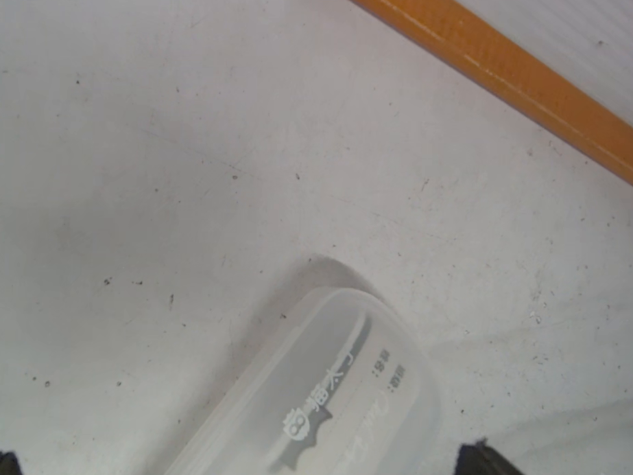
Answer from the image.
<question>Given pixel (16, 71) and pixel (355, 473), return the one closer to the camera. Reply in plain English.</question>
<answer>Between pixel (16, 71) and pixel (355, 473), the lens is nearest to pixel (16, 71).</answer>
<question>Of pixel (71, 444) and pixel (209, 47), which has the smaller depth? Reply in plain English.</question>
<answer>In the depth comparison of pixel (71, 444) and pixel (209, 47), the closer one is pixel (71, 444).</answer>
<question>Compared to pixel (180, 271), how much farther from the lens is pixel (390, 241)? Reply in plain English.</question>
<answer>Measured from the camera, pixel (390, 241) sits behind pixel (180, 271) by 49 mm.</answer>
